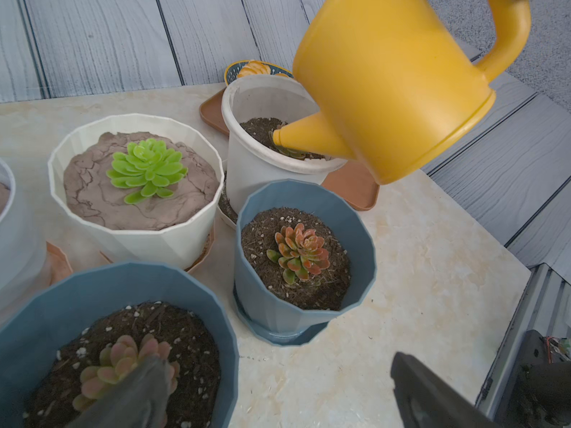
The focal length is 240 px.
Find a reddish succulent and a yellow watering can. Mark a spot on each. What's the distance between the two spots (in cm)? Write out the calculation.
Reddish succulent: pixel (302, 256), depth ≈ 23.8 cm
Yellow watering can: pixel (393, 82), depth ≈ 15.3 cm
Difference across the image ≈ 12.3 cm
Depth difference = 23.8 − 15.3 = 8.5 cm
Distance = √(difference across the image² + depth difference²) = √(12.3² + 8.5²) = 15.0 cm
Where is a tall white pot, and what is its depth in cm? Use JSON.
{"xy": [9, 260], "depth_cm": 17.6}
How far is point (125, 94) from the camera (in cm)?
44.3
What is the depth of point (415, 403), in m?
0.076
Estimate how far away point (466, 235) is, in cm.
51.7
